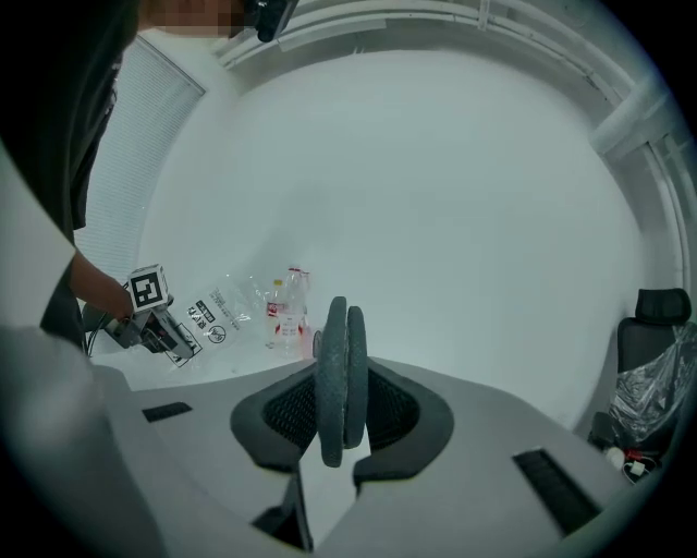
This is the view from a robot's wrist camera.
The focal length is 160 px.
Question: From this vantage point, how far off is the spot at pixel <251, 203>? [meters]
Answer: Somewhere near 0.641 meters.

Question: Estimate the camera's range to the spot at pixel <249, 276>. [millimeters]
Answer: Around 616 millimeters.

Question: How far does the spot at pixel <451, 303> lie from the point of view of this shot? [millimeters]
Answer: The depth is 446 millimeters.

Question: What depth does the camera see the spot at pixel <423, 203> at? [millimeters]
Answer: I'd say 479 millimeters.

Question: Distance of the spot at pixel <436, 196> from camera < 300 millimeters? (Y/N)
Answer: N

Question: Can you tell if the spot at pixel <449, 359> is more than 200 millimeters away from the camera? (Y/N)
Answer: Y

